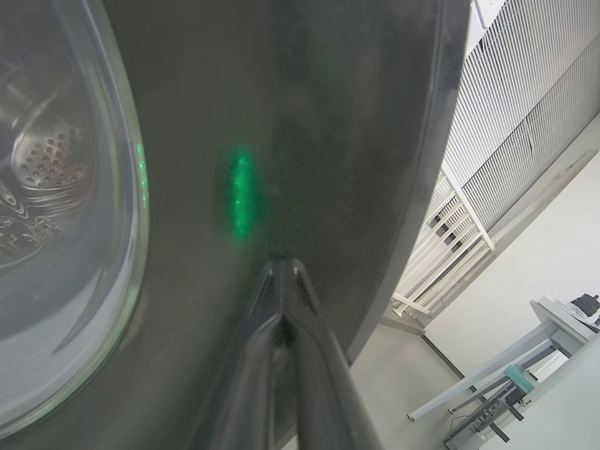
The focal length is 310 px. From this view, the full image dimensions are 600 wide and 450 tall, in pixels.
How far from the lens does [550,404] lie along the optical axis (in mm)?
923

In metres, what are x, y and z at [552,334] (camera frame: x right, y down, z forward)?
(0.924, 0.399, 1.136)

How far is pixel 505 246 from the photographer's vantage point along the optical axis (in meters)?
2.09

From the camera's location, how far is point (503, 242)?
2.11 meters

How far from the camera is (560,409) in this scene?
2.966 ft

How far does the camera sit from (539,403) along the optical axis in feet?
3.09

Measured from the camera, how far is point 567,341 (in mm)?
1092

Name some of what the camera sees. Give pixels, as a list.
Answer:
- perforated steel drum (39, 162)
- glass window (7, 188)

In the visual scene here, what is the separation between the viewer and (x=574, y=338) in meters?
1.05

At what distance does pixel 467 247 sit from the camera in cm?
210.2
